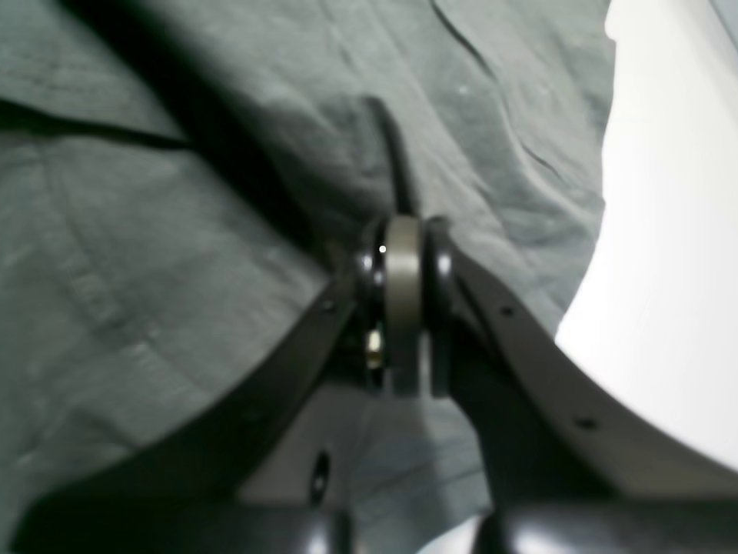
When the spot at pixel (x=545, y=74) and the spot at pixel (x=457, y=81) are compared by distance to the camera, the closer is the spot at pixel (x=457, y=81).
The distance between the lens and the spot at pixel (x=547, y=492) is 5.8cm.
Comparing the spot at pixel (x=304, y=224) with the spot at pixel (x=736, y=138), the nearer to the camera is the spot at pixel (x=304, y=224).
The camera sees the spot at pixel (x=292, y=268) at a depth of 14.2cm.
